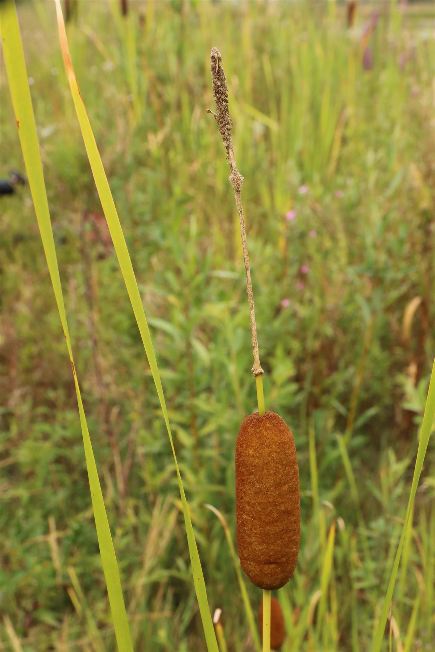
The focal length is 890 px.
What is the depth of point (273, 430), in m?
0.383
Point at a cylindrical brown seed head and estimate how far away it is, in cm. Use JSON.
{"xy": [266, 501], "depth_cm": 38.5}
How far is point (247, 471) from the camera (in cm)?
38.7
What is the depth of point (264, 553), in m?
0.392
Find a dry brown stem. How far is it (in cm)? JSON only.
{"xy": [234, 180], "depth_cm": 36.7}
